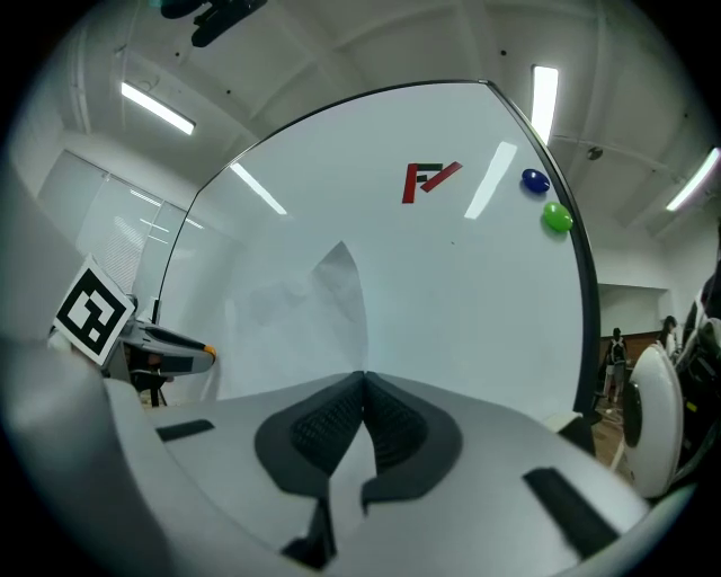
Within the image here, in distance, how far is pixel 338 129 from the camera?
241 mm

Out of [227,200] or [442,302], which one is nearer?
[442,302]

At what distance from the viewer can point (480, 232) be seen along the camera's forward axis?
12.2cm

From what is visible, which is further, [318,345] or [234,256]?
[234,256]

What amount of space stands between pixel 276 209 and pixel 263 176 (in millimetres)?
151

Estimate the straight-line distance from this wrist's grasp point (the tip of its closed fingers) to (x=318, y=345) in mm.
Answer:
51

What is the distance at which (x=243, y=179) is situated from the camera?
13.17 inches

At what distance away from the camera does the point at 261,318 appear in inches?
6.86

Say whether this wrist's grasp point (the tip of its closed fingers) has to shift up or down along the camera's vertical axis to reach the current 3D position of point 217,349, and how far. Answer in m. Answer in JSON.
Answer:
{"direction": "down", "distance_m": 0.037}

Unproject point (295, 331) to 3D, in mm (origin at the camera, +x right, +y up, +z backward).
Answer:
(-65, -43, -154)

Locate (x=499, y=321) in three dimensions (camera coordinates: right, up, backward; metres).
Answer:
(0.099, -0.025, -0.102)

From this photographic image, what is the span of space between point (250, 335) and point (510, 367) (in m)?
0.251

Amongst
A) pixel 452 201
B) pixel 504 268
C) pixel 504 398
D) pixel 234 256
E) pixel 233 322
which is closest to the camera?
pixel 504 398

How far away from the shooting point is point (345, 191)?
0.185 metres

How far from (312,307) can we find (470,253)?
144 mm

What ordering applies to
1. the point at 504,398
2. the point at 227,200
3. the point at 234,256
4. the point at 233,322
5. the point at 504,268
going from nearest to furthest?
the point at 504,398 < the point at 504,268 < the point at 233,322 < the point at 234,256 < the point at 227,200

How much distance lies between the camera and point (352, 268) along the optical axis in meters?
0.153

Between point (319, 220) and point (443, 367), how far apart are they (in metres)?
0.189

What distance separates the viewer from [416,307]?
127 mm

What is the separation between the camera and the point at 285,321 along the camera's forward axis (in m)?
0.160

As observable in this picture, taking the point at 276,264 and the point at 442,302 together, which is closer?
the point at 442,302

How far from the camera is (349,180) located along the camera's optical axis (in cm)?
18.7

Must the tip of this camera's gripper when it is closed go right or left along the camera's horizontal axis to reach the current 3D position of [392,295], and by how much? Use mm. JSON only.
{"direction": "right", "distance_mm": 31}

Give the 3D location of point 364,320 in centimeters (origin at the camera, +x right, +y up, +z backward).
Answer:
(0.1, -2.8, -14.0)

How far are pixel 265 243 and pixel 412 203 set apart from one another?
19.6 centimetres

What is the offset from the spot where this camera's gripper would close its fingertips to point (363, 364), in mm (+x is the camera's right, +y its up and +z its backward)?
(7, -11, -28)

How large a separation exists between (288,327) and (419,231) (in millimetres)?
152
